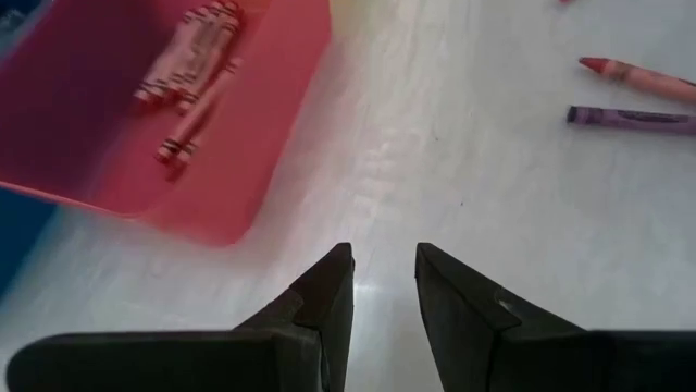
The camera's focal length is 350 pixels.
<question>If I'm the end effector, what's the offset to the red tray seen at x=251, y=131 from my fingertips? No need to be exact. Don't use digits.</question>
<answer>five centimetres left; three centimetres up; six centimetres forward</answer>
